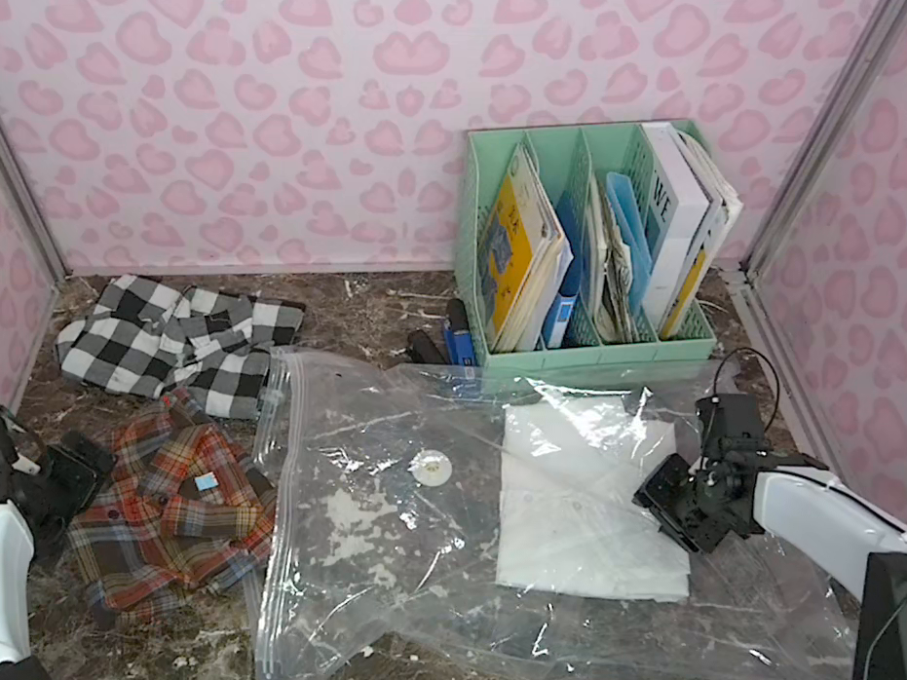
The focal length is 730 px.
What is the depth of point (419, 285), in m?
1.218
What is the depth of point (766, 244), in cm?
122.1
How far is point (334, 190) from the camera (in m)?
1.157
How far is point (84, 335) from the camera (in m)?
1.109
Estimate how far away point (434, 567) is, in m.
0.828
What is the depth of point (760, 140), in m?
1.089
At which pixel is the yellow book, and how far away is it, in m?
(526, 253), 0.956 m
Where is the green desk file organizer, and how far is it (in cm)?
(573, 245), 90.3 cm
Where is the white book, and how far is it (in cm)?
(676, 260), 101.1 cm
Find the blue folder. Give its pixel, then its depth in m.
(627, 221), 0.946 m
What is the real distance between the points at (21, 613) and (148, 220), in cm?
79.2
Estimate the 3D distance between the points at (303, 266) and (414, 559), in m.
0.559
